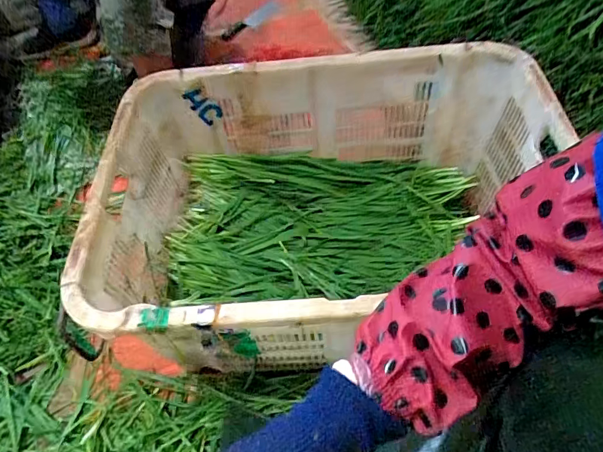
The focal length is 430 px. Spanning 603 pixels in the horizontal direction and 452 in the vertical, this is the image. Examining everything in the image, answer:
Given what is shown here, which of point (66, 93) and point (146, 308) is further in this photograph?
point (66, 93)

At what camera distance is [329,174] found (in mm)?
880

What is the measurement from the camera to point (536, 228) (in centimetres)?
26.8

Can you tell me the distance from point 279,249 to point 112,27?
0.559 metres

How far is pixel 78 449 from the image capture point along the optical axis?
0.723 meters

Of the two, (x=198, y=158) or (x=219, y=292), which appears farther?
(x=198, y=158)

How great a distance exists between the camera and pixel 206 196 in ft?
2.688

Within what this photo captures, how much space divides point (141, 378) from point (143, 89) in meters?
0.518

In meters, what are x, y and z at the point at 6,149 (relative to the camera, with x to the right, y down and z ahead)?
(-0.800, -0.207, 1.155)

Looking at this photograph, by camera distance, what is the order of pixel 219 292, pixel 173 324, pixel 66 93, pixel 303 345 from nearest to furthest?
pixel 173 324, pixel 303 345, pixel 219 292, pixel 66 93

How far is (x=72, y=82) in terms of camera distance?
1.237 meters

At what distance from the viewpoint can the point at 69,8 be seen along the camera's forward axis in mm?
1245

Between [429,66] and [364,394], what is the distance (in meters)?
0.633

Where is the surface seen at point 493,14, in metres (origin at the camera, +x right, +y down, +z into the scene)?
(0.402, -0.444, 0.892)

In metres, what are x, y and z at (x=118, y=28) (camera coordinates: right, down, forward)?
(-0.362, -0.390, 0.839)

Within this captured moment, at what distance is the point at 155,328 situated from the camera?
0.486 meters

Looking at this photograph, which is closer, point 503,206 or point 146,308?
point 503,206

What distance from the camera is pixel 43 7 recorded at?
4.199 feet

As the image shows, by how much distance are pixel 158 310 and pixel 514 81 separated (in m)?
0.698

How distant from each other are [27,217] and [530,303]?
1061 mm

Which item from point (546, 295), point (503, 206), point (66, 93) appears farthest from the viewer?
point (66, 93)

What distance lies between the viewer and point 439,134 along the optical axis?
2.798 ft

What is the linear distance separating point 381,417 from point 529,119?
57.2 cm
